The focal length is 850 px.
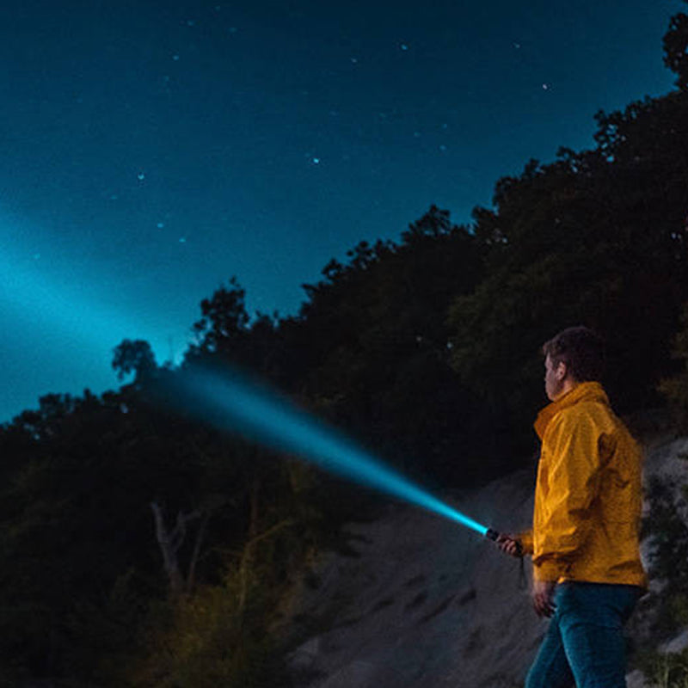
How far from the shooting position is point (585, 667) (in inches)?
132

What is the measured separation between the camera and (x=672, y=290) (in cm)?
2044

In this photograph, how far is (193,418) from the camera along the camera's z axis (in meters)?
34.3

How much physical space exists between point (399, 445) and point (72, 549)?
1261 cm

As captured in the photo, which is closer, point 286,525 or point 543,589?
point 543,589

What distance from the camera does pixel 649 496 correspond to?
1525 centimetres

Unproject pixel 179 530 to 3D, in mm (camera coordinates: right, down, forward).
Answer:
(-6167, 6972, 31922)

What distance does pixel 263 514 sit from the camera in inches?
1223

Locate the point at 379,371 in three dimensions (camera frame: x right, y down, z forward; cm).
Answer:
(140, 106, 3347)

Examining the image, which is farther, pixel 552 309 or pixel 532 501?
pixel 532 501

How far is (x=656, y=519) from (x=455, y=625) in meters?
10.4

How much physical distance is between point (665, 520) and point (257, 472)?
19028 millimetres

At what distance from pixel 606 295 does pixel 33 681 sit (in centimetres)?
2231

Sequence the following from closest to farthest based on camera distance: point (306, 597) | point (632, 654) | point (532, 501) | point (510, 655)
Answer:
point (632, 654), point (510, 655), point (532, 501), point (306, 597)

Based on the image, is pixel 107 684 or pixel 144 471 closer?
pixel 107 684

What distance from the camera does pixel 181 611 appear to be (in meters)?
25.5

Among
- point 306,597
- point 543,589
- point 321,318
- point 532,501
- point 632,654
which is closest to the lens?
point 543,589

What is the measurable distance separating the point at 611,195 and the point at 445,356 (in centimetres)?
1109

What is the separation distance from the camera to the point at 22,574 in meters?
28.7

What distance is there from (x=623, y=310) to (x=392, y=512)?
15.1 metres

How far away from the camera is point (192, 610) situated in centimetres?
2397

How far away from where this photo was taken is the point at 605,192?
20.8 m

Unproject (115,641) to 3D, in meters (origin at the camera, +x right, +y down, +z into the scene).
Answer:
(-7.13, 9.31, 26.62)
